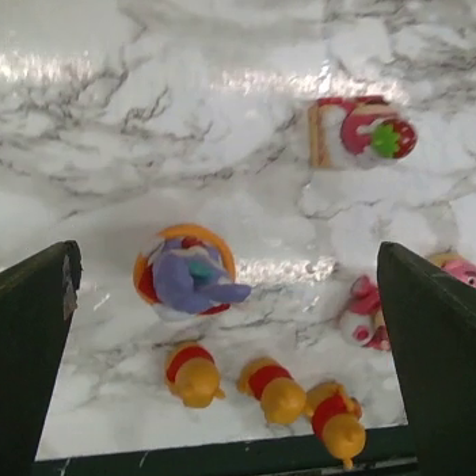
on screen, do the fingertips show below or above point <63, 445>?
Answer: Above
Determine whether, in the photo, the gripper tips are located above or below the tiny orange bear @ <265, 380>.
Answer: Above
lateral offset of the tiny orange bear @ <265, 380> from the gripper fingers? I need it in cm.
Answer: Right 1.6 cm
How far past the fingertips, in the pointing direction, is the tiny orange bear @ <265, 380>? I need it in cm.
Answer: 3.3 cm
